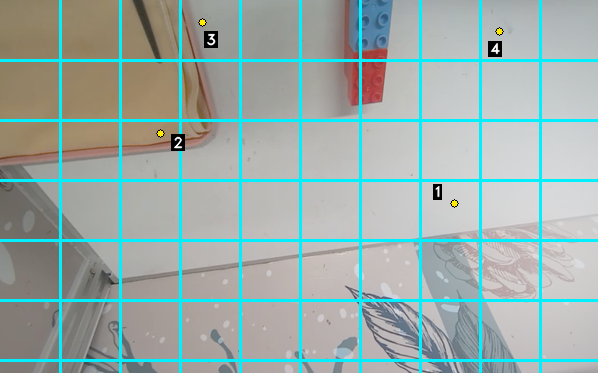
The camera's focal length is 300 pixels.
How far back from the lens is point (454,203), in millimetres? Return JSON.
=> {"estimate_mm": 465}
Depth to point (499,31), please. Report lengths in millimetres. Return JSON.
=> {"estimate_mm": 306}
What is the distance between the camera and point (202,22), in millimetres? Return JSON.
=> {"estimate_mm": 281}
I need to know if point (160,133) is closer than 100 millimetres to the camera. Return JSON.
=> {"estimate": false}
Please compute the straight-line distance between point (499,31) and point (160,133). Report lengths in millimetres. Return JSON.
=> {"estimate_mm": 365}
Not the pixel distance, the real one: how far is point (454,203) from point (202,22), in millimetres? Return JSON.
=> {"estimate_mm": 417}
